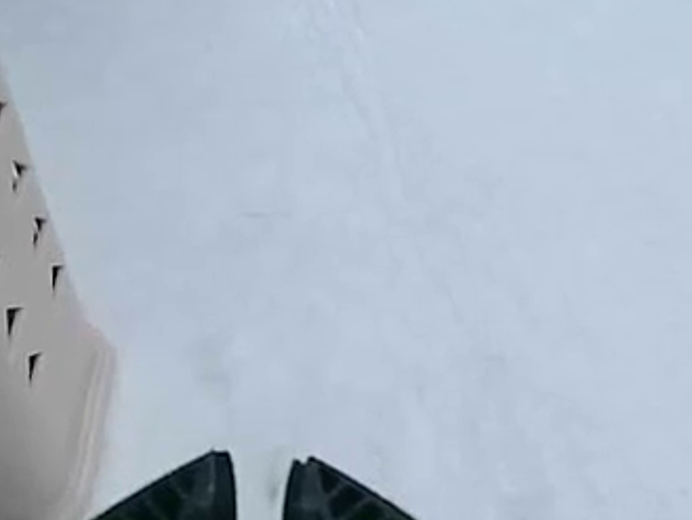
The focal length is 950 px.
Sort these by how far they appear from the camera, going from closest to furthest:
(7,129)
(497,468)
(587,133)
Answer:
(7,129), (497,468), (587,133)

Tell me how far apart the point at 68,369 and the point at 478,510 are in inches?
4.22

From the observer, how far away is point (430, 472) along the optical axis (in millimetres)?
239

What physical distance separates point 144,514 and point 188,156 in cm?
21.7

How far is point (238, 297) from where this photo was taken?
0.28 m

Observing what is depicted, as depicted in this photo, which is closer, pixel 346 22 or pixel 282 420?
pixel 282 420

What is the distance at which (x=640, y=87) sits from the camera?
34.1 centimetres

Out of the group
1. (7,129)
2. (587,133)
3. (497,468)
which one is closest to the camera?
(7,129)

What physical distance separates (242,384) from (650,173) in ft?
0.49

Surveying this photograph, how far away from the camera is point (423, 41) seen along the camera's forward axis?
0.36 m

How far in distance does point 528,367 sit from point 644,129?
109 mm

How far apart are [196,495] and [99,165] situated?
0.22 meters

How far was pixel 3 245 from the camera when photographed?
0.19 meters

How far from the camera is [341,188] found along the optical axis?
0.31 metres

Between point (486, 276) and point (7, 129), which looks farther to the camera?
point (486, 276)

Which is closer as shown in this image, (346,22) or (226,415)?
(226,415)

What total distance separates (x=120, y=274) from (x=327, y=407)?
8.1 centimetres

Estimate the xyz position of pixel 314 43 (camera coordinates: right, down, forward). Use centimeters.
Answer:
(-1.2, -8.1, 36.6)

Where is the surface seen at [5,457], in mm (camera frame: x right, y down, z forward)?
(-75, 43, 202)

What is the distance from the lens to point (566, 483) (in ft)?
0.78

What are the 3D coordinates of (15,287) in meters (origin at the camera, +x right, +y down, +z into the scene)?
(-0.069, 0.006, 0.194)

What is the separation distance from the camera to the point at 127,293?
283 mm

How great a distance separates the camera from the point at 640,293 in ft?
0.91
